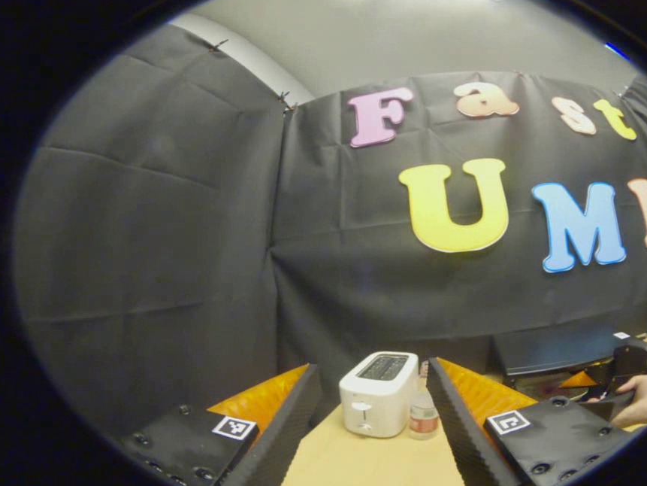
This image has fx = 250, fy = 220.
Report the depth value at pixel column 283, row 82. 190.8 cm
camera to pixel column 449, row 232 distance pls 64.6 cm
Pixel column 332, row 164 or pixel column 373, row 421, which one's closer? pixel column 373, row 421
pixel column 326, row 293 vs pixel column 364, row 395, which is further away pixel column 326, row 293
Give me the direct distance from pixel column 326, row 293 to pixel column 364, row 395. 46.1 cm
So how far away from us is pixel column 183, row 221 in this picture? 64.4 cm
Roughly how far is pixel column 183, row 221 from pixel column 332, row 164 in the actual scene? 62.7 cm
